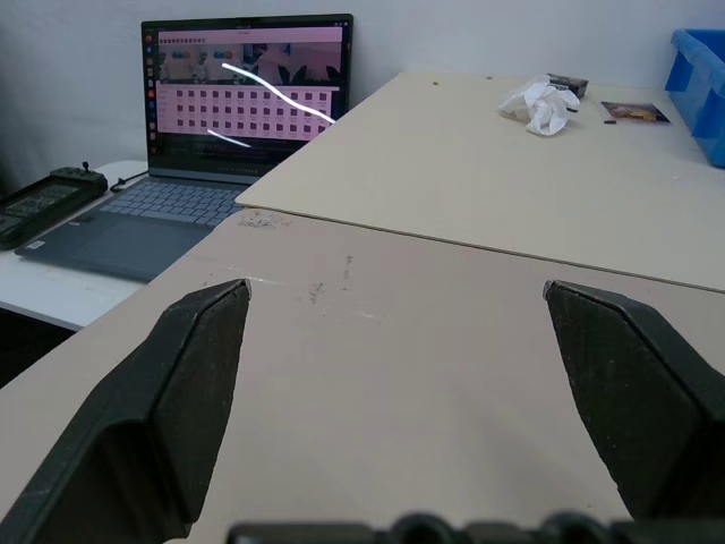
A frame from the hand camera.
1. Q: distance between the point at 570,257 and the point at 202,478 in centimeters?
~21.9 cm
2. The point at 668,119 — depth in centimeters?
~44.9 cm
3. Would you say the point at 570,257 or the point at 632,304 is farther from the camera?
the point at 570,257
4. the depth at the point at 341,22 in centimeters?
~58.3 cm
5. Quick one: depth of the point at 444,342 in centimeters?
~18.7 cm
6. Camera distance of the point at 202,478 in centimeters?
~7.2 cm
